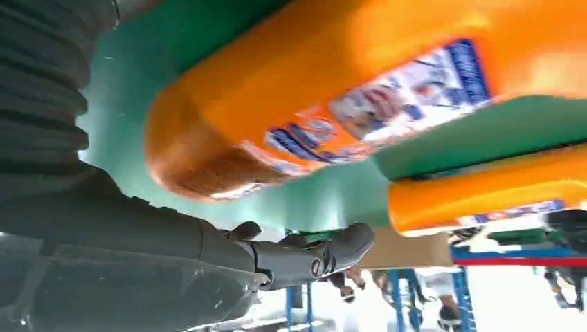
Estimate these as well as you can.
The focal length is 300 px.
more distant: the surface at (556,148) or the surface at (541,120)	surface at (556,148)
depth reading for the surface at (468,315) (inches)	90.6
distant one of the surface at (498,109), the surface at (502,208)	surface at (502,208)
the surface at (245,32) or the surface at (490,256) nearer camera	surface at (245,32)
3D dist the surface at (490,256) to the surface at (468,315) (inches)	23.6
Euclidean distance the surface at (556,148) to the surface at (502,208) (inches)	3.2
